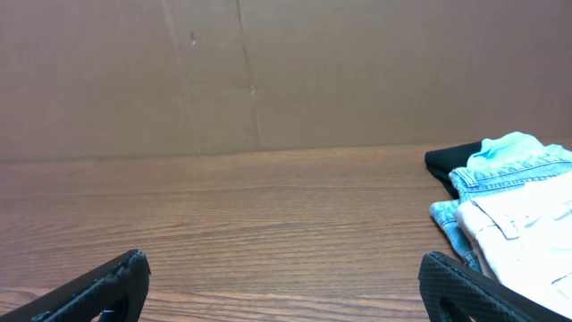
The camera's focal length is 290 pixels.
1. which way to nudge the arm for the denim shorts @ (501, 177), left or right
Right.
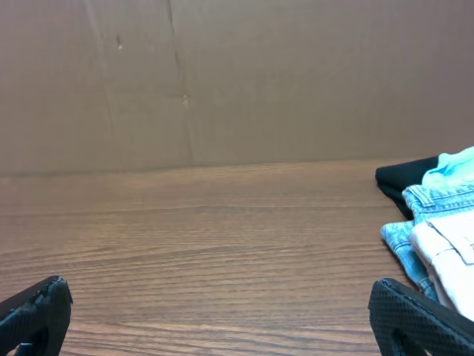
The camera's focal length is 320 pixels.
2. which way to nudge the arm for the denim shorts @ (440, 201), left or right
Right.
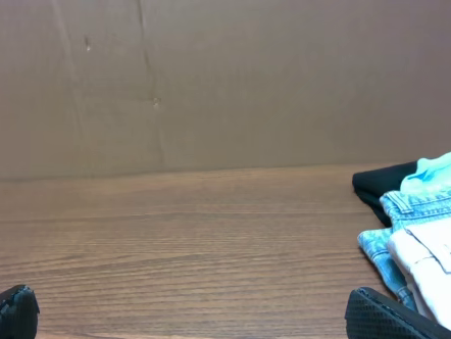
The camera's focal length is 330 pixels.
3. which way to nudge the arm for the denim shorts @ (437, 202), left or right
Right.
